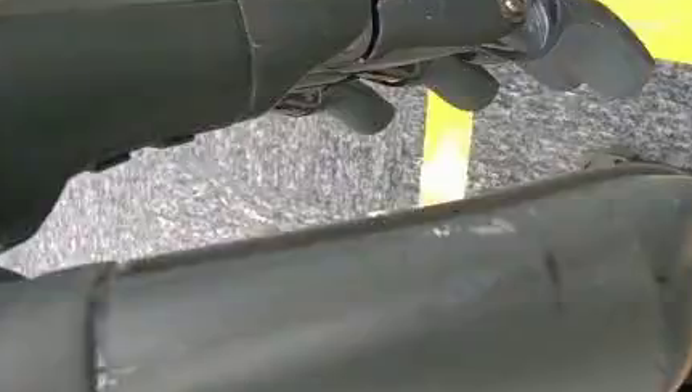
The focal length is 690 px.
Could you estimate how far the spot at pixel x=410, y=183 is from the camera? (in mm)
675 millimetres
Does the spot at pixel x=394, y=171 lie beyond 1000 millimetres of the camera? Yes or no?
no
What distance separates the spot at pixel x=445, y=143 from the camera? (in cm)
64.3 centimetres
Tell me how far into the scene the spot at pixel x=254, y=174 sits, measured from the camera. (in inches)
32.3 inches
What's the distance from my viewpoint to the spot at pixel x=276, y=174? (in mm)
797 millimetres
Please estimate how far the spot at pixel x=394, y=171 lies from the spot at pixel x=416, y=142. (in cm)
4.0 centimetres
